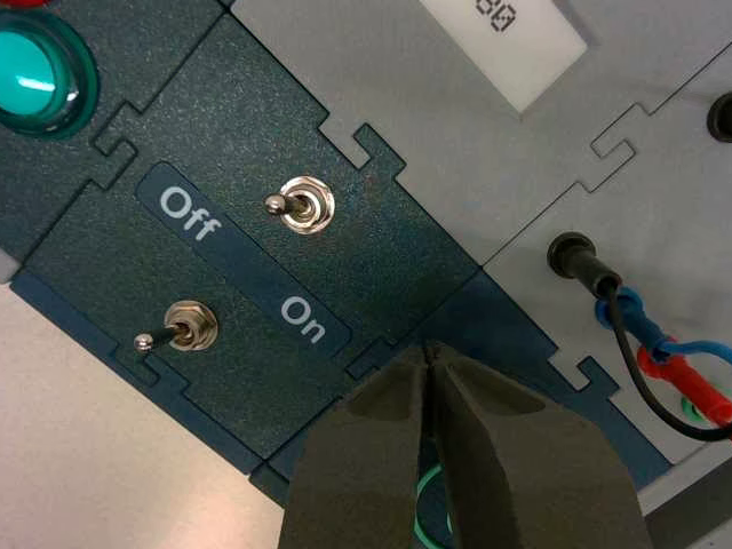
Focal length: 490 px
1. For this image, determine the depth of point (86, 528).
about 0.296 meters
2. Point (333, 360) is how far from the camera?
about 0.155 meters
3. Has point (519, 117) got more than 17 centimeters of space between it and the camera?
nope
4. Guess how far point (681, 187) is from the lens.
about 0.131 meters
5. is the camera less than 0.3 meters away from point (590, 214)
yep
